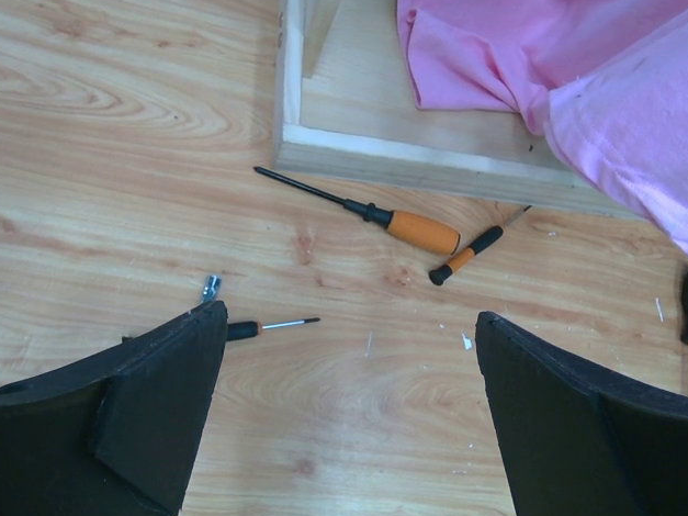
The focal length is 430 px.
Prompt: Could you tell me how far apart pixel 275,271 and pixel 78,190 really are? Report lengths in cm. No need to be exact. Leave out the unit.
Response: 16

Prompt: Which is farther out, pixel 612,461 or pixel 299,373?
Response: pixel 299,373

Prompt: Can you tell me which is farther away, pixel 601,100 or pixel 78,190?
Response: pixel 78,190

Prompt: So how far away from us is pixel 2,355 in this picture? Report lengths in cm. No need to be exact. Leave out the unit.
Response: 28

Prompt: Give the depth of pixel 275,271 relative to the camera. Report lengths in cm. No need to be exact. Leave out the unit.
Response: 35

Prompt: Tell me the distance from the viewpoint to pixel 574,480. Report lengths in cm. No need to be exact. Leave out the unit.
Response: 8

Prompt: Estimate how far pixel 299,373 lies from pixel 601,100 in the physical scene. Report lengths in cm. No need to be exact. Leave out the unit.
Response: 27

